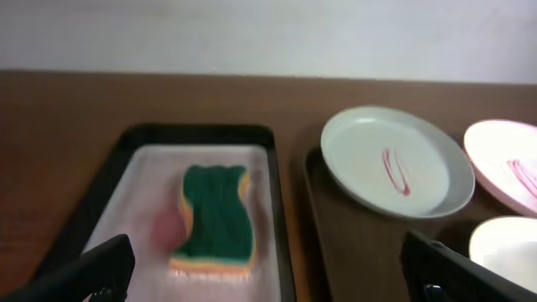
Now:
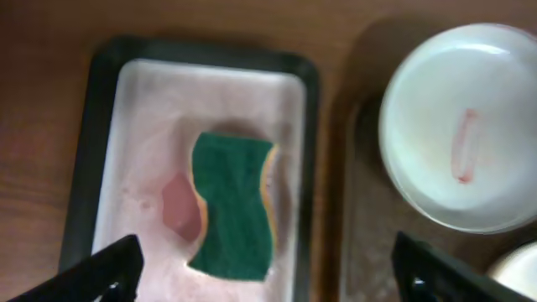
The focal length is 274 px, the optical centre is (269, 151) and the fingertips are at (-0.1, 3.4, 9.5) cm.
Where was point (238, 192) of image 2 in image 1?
[220, 198]
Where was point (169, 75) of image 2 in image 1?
[171, 153]
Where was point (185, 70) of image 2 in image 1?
[182, 149]
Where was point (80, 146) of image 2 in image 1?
[94, 187]
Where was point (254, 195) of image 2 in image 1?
[234, 198]
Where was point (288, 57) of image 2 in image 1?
[253, 129]
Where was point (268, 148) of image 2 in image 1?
[243, 170]
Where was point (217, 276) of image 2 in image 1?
[200, 255]
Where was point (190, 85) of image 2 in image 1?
[185, 157]
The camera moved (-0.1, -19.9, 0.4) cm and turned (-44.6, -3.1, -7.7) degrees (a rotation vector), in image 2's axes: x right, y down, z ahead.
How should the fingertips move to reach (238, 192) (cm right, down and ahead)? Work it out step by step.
In image 1: (220, 198)
Lens distortion: small
Without the rotation = (220, 198) rotated by (44.6, 3.1, 7.7) degrees = (237, -47)
Shift in y = -47 − 192 = -239 px
Pixels from centre = -47 − 151 = -198 px
Depth = (focal length × move down − pixels from centre × move ahead) / shift = (274 × (-19.9) − (-198) × 0.4) / (-239) = (-5452.6 − (-79.2)) / (-239) = -5373.4 / (-239) = 22.5 cm
Right of the camera = (x − centre x) × depth / focal length = (238 − 269) × 22.5 / 274 = -2.5 cm
Down from the camera = (y − centre y) × depth / focal length = (192 − 151) × 22.5 / 274 = 3.4 cm
Offset = (right, down, depth) − fingertips = (-2.5, 3.4, 22.5) − (-0.1, 3.4, 9.5) = (-2.4, 0.0, 13.0) cm
Between the fingers? no
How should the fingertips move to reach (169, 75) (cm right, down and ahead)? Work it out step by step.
In image 1: (171, 153)
Lens distortion: small
Without the rotation = (171, 153) rotated by (44.6, 3.1, 7.7) degrees = (171, -133)
Shift in y = -133 − 75 = -208 px
Pixels from centre = -133 − 151 = -284 px
Depth = (focal length × move down − pixels from centre × move ahead) / shift = (274 × (-19.9) − (-284) × 0.4) / (-208) = (-5452.6 − (-113.6)) / (-208) = -5339 / (-208) = 25.7 cm
Right of the camera = (x − centre x) × depth / focal length = (169 − 269) × 25.7 / 274 = -9.4 cm
Down from the camera = (y − centre y) × depth / focal length = (75 − 151) × 25.7 / 274 = -7.1 cm
Offset = (right, down, depth) − fingertips = (-9.4, -7.1, 25.7) − (-0.1, 3.4, 9.5) = (-9.3, -10.5, 16.2) cm
Between the fingers? no
